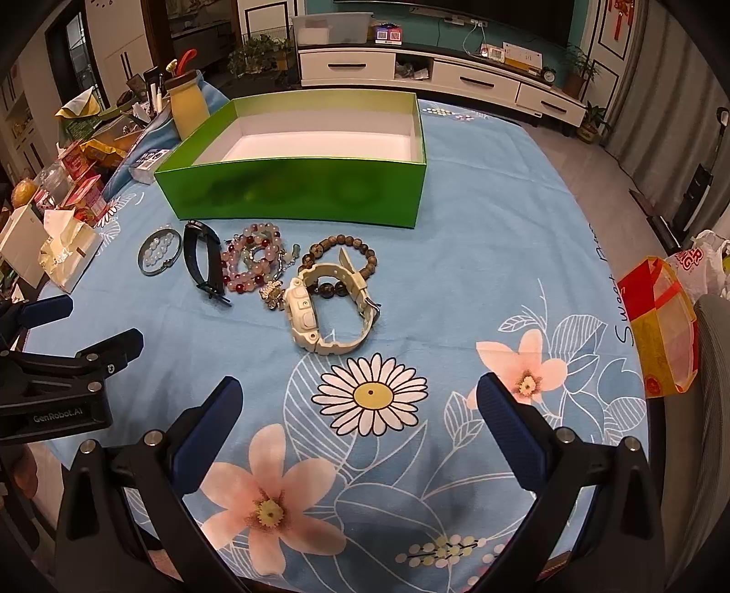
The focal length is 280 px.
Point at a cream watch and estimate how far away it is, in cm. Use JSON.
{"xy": [297, 301], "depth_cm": 17.4}
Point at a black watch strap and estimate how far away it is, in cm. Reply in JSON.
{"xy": [196, 231], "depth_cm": 24.5}
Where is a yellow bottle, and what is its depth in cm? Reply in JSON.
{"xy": [188, 106], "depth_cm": 34.3}
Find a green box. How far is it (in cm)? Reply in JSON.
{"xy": [346, 167], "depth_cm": 21.1}
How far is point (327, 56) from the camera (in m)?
1.263
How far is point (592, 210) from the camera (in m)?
1.027
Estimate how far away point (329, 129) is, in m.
0.368
